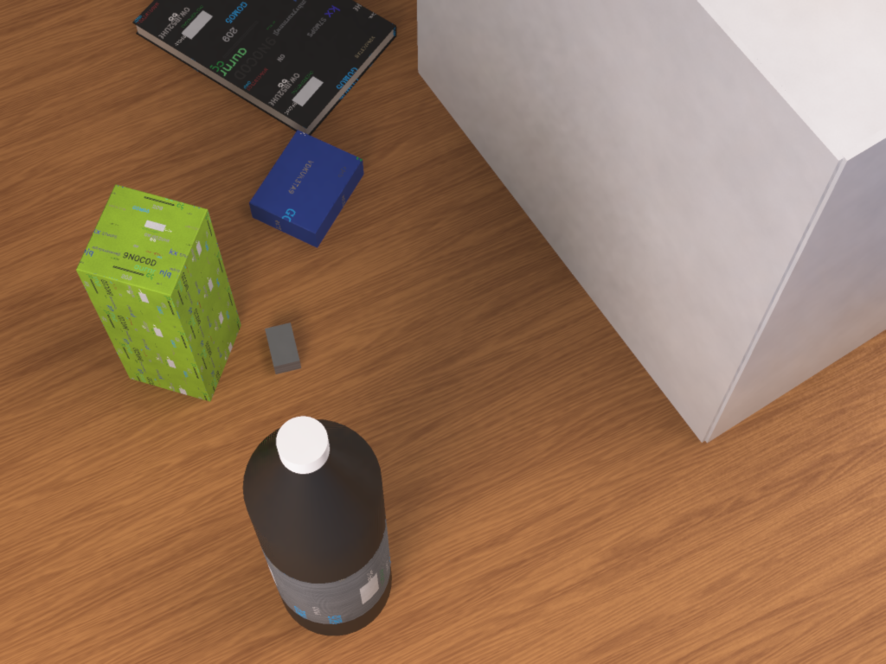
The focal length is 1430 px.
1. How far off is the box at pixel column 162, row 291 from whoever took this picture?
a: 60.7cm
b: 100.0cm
b
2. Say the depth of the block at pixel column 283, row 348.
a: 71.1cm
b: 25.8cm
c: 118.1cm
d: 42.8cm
c
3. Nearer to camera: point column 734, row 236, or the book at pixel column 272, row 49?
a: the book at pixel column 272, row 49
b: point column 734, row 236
b
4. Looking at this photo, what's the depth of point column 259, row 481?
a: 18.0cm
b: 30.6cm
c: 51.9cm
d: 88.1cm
d
